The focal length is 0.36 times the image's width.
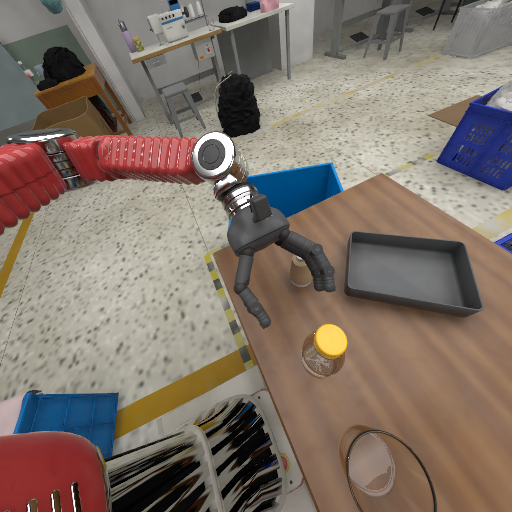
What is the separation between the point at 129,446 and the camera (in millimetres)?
941

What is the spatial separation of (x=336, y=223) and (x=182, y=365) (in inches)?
42.82

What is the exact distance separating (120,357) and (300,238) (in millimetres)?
1396

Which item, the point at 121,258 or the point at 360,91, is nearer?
the point at 121,258

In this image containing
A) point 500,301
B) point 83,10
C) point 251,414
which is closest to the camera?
point 500,301

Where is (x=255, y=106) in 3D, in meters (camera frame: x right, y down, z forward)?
(-0.006, -1.746, 2.338)

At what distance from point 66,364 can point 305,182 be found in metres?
1.843

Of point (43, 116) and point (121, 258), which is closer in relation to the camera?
point (121, 258)

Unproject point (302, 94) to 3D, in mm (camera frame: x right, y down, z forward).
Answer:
(643, -2234, 2770)

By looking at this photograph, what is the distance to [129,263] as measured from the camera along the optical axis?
158.9 centimetres

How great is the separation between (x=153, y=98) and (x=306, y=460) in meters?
5.334

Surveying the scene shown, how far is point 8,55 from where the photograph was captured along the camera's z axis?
2.914m

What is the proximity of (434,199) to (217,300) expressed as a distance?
1654mm

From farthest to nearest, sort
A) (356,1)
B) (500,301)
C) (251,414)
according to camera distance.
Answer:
(356,1)
(251,414)
(500,301)

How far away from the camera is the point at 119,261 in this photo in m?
1.621

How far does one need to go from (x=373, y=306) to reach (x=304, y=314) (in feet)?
0.429

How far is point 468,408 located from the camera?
0.936 ft

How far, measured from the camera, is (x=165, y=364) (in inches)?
43.96

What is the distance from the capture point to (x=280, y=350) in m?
0.370

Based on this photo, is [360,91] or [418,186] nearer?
[418,186]

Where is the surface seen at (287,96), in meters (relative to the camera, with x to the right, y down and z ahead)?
(0.444, -2.248, 2.822)

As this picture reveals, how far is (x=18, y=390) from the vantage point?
46.57 inches

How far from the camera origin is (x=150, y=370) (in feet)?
3.652
